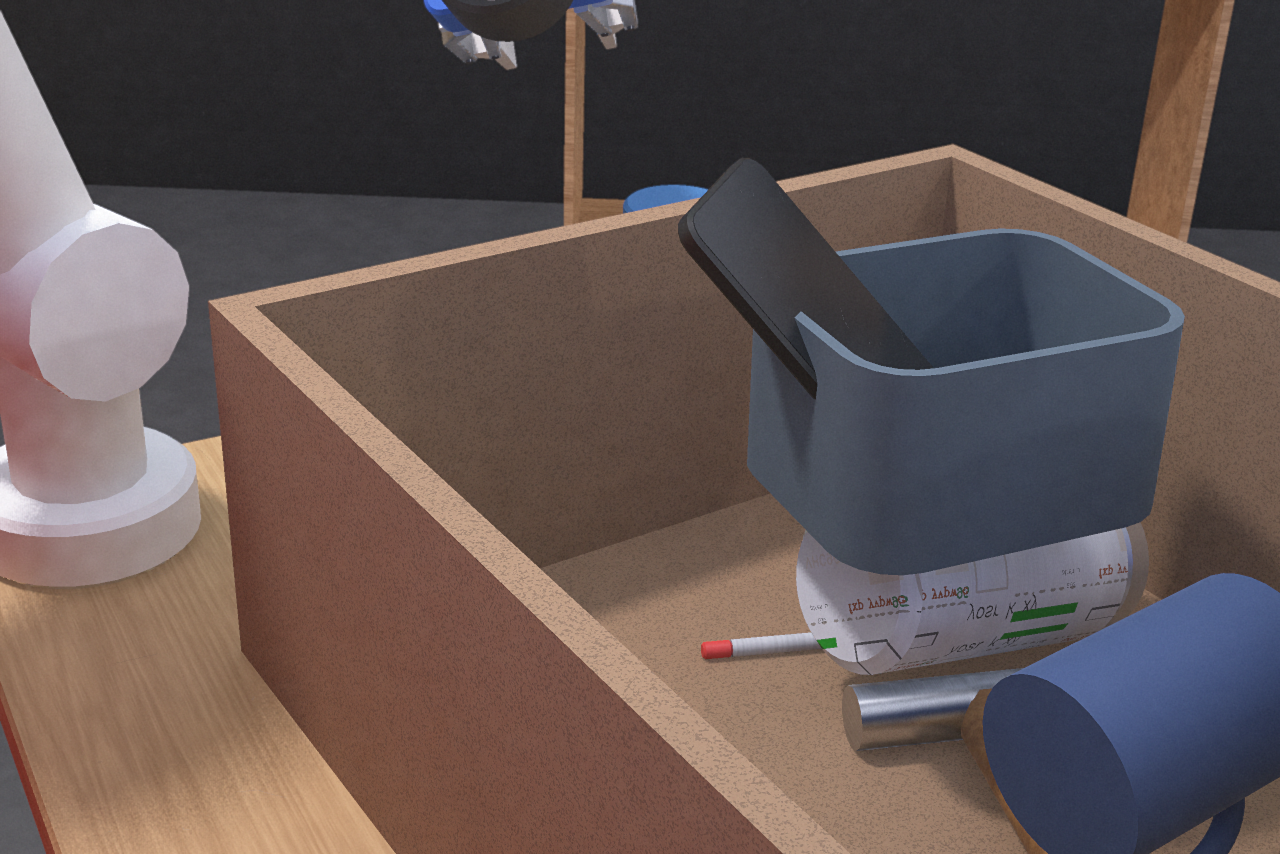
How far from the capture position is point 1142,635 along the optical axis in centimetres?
57.3

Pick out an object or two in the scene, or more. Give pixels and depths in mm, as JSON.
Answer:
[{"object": "bin", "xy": [976, 423], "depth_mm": 621}]

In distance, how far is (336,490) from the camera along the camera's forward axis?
0.609m

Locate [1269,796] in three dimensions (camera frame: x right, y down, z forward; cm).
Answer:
(25.4, 14.9, 69.2)

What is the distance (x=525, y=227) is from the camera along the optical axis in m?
3.549

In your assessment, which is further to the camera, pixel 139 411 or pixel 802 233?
pixel 139 411

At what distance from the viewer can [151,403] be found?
281.2cm

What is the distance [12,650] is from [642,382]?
308 mm

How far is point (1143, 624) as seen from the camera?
1.904 feet

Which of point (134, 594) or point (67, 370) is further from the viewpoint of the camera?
point (134, 594)

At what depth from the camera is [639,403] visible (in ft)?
2.672

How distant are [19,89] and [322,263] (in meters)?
2.676

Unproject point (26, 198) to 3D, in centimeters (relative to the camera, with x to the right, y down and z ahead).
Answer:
(-25.8, -9.6, 72.0)

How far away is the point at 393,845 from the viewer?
650 millimetres

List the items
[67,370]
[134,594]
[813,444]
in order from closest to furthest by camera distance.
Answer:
1. [813,444]
2. [67,370]
3. [134,594]

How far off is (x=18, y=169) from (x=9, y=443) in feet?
0.485

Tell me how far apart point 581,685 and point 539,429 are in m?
0.315

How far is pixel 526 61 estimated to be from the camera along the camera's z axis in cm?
353.3
